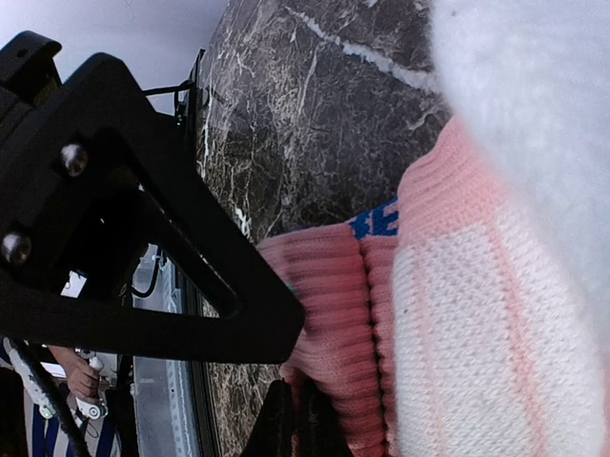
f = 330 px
Prompt: How far is the surface at (426, 298) from where the picture was taken?
a) 16.3 centimetres
b) 35.0 centimetres
c) 7.6 centimetres
Response: c

Prompt: What's the camera's distance to the surface at (194, 144)?
a) 34.8 centimetres
b) 54.8 centimetres
c) 22.1 centimetres
Response: a

Prompt: How much extra distance from the camera does the surface at (375, 311) have compared with the surface at (323, 429)?
a) 2.0 centimetres
b) 4.1 centimetres
Response: a

Prompt: Tell me the distance between the camera and the surface at (372, 325).
a) 1.8 centimetres
b) 8.6 centimetres
c) 4.0 centimetres
d) 0.9 centimetres
Response: b

Prompt: Let me know the depth of the surface at (321, 234).
a) 9.3 centimetres
b) 18.0 centimetres
c) 4.8 centimetres
Response: a

Prompt: distance from camera to the surface at (184, 128)?
a) 20.2 centimetres
b) 37.2 centimetres
Response: b

Prompt: Estimate how far the surface at (375, 311) lies from the surface at (184, 128) in the physical scene.
a) 35.8 centimetres
b) 22.3 centimetres
Response: a

